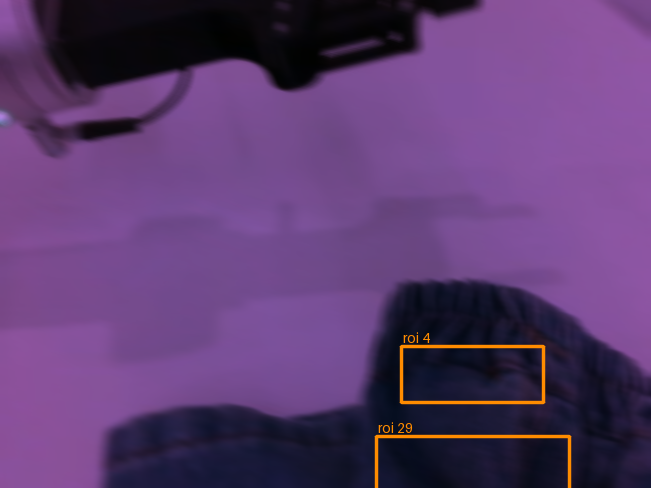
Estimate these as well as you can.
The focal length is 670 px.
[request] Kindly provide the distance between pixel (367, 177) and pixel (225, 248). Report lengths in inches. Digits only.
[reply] 3.9
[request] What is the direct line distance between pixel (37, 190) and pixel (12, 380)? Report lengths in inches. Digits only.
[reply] 5.3
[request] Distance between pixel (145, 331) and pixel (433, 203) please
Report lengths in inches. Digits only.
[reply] 6.9
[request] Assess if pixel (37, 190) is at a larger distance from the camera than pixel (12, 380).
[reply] yes
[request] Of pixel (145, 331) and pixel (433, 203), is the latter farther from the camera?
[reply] yes
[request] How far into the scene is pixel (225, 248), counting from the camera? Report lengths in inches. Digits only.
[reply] 14.1
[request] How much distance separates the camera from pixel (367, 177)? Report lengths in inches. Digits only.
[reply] 15.9
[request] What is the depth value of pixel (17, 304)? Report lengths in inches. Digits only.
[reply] 13.1
